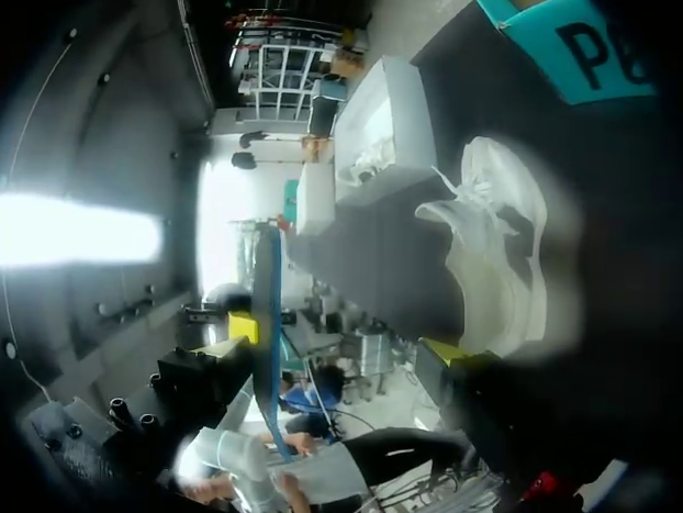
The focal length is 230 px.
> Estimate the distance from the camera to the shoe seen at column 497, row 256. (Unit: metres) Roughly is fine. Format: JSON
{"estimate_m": 0.2}
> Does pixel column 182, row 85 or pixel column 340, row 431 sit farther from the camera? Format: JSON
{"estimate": "pixel column 340, row 431"}
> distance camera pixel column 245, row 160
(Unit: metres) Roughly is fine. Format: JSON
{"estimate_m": 4.0}
